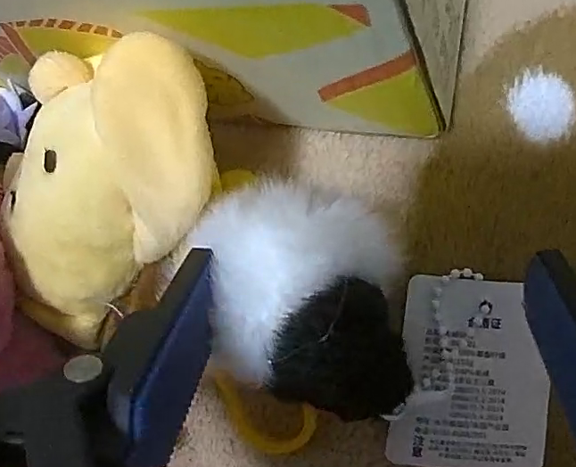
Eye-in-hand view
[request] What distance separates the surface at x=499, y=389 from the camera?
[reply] 0.130 m
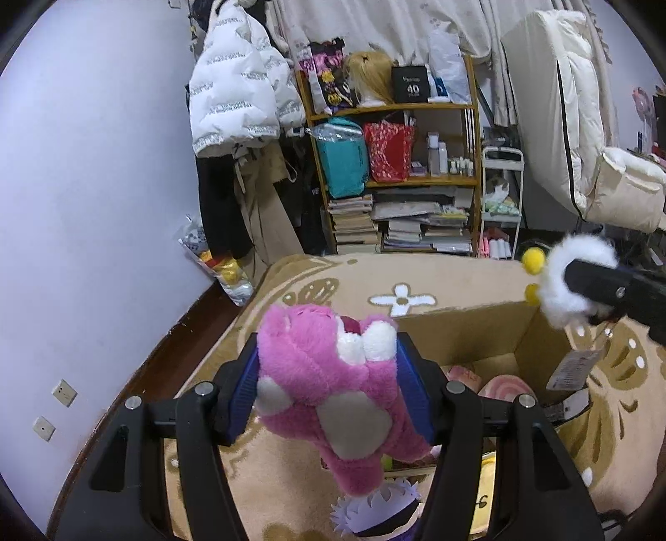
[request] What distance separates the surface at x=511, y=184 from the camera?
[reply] 0.896 m
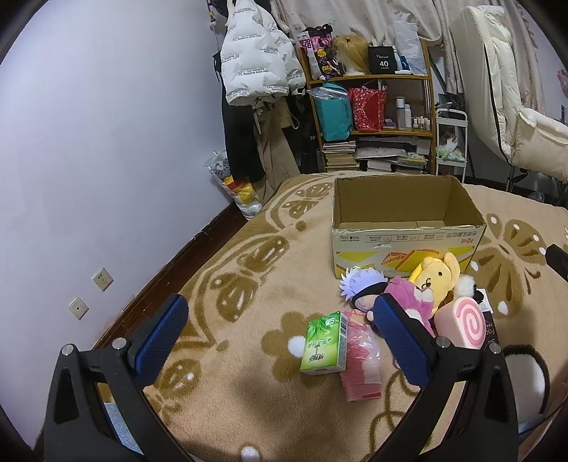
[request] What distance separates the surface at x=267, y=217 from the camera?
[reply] 0.584 m
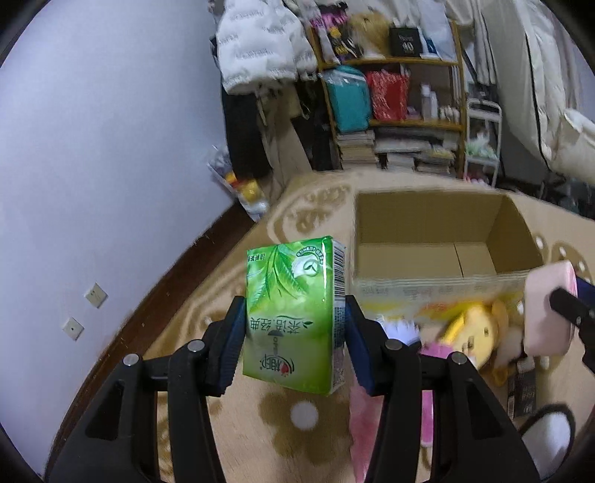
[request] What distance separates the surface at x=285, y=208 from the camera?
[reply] 0.557 m
